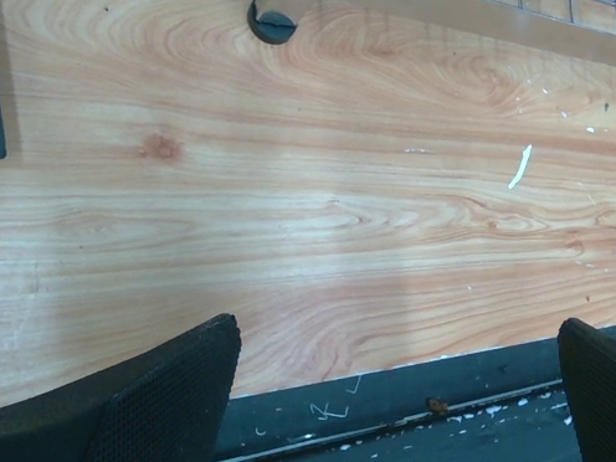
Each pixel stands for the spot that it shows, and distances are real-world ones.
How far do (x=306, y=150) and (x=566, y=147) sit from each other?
0.183 meters

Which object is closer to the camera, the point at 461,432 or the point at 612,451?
the point at 612,451

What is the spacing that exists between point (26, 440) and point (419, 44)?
0.283 m

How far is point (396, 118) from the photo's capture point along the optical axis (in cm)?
29.4

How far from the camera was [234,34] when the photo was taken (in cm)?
26.7

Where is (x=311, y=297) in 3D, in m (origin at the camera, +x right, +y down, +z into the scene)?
(0.002, 0.033, 0.269)

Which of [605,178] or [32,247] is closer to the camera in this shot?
[32,247]

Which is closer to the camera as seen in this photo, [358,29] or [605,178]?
[358,29]

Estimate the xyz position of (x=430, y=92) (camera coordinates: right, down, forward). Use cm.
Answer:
(7.0, -7.9, 30.2)

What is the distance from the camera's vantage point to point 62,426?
0.261ft

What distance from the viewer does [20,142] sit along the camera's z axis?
0.767 ft

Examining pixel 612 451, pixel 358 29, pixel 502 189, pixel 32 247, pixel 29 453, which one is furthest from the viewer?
pixel 502 189

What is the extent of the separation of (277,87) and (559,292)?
0.701 feet

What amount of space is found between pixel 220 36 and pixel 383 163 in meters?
0.100

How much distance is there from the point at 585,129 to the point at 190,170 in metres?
0.260

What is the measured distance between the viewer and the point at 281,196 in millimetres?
268

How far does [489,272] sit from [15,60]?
25.0 centimetres

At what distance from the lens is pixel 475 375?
0.319 metres

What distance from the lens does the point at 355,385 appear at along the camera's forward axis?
29.3 centimetres

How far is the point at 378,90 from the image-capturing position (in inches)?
11.45

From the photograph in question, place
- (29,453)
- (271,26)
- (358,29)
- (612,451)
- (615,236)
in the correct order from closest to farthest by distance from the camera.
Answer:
(29,453), (612,451), (271,26), (358,29), (615,236)

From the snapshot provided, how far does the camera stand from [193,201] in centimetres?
25.4

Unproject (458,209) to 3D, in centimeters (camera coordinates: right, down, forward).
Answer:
(8.8, -1.3, 30.3)
